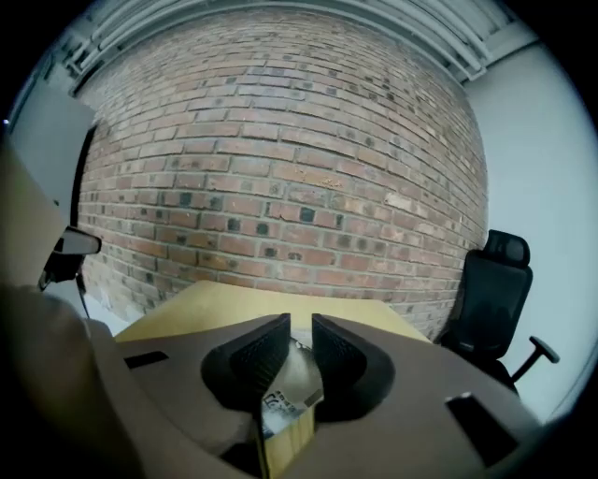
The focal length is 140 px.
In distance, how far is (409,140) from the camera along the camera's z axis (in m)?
0.40

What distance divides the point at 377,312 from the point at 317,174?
1.484 feet

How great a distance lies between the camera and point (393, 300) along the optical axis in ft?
1.59

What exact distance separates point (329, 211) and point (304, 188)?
0.333 ft

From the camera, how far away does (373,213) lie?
424 mm

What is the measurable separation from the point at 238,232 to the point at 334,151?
381 mm

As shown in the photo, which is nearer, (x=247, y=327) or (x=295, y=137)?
(x=247, y=327)

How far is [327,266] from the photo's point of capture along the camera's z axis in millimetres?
433

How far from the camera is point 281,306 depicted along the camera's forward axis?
353 millimetres

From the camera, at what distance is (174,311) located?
22.4 cm

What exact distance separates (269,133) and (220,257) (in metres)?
0.41

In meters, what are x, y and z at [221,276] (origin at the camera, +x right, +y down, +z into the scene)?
(-0.241, 0.102, 0.403)

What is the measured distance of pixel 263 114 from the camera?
344mm

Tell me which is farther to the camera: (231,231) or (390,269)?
(390,269)

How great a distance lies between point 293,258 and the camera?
418mm

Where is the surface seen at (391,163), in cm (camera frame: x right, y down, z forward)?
(32.5, -28.5, 40.6)

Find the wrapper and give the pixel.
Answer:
(291,392)

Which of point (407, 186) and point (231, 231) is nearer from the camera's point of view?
point (231, 231)
